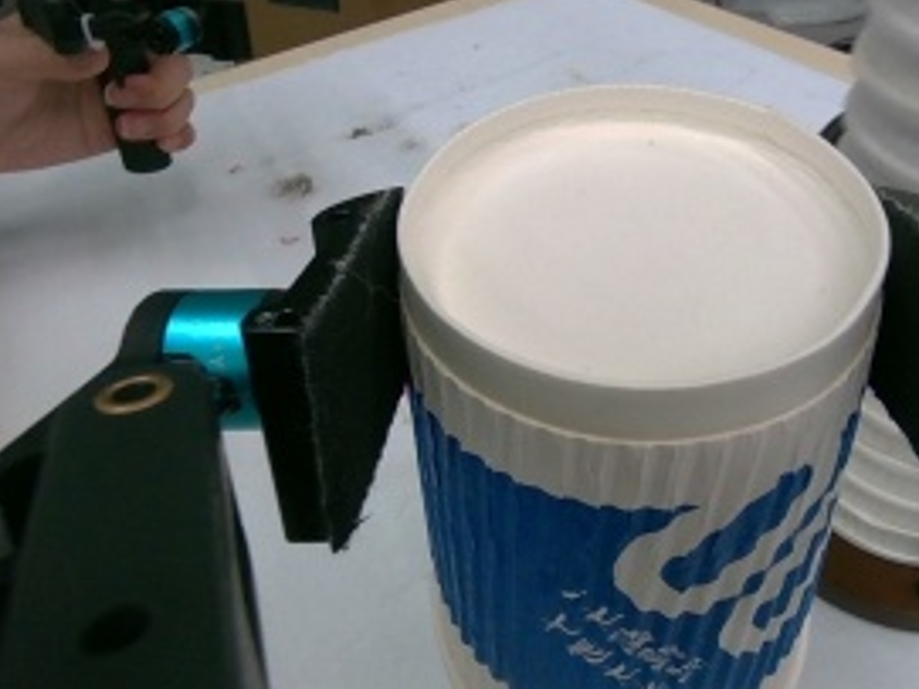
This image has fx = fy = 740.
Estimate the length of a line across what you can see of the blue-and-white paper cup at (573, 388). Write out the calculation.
Real size: about 5.4 cm
Endpoints: (415, 388), (863, 388)
Size in pixels = 863 - 415 = 448 px
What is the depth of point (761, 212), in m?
0.095
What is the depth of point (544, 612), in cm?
9.2
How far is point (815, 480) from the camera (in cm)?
8.9
